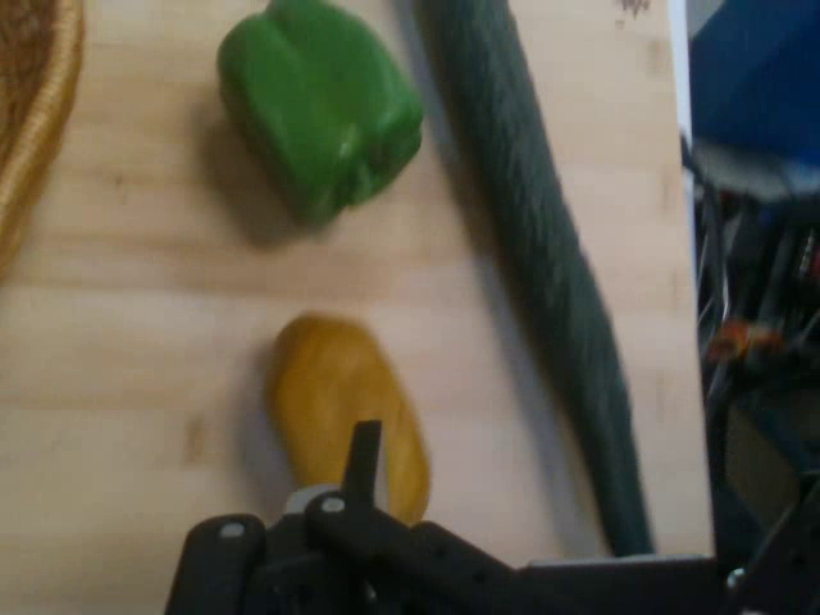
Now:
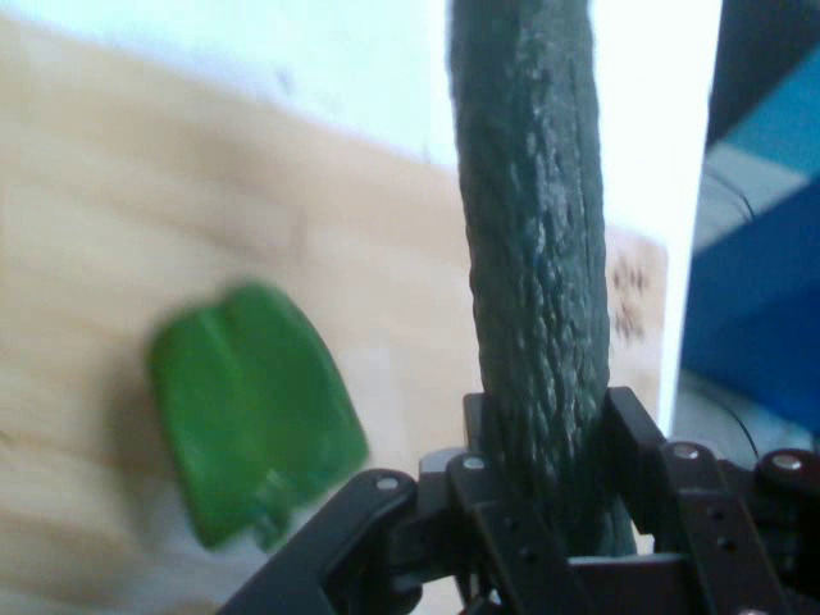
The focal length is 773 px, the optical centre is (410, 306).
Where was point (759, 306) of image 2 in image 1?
[772, 54]
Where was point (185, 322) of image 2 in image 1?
[243, 31]
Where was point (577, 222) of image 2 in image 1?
out of view
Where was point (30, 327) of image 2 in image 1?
[114, 89]
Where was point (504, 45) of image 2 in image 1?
out of view
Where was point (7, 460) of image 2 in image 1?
[127, 196]
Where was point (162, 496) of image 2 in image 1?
[260, 206]
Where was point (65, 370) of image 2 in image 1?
[154, 119]
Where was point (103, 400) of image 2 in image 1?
[191, 138]
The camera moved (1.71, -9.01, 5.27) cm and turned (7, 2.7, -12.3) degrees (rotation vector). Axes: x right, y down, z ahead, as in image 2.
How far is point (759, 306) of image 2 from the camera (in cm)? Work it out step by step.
Match in image 1: (772, 54)
Lens distortion: small
With the camera's turn undone = (772, 54) rotated by (-7, -2.7, 12.3) degrees = (753, 233)
Shift in y = 233 − 306 = -73 px
Pixels from centre = 233 − 306 = -73 px
Depth = (focal length × move down − pixels from centre × move ahead) ÷ shift = (773 × (-9.01) − (-73) × 5.27) ÷ (-73) = (-6964.73 − (-384.71)) ÷ (-73) = -6580.02 ÷ (-73) = 90.1 cm
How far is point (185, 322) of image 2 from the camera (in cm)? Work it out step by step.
Match in image 1: (243, 31)
Lens distortion: small
With the camera's turn undone = (243, 31) rotated by (-7, -2.7, 12.3) degrees = (263, 99)
Shift in y = 99 − 322 = -223 px
Pixels from centre = 99 − 306 = -207 px
Depth = (focal length × move down − pixels from centre × move ahead) ÷ shift = (773 × (-9.01) − (-207) × 5.27) ÷ (-223) = (-6964.73 − (-1090.89)) ÷ (-223) = -5873.84 ÷ (-223) = 26.3 cm
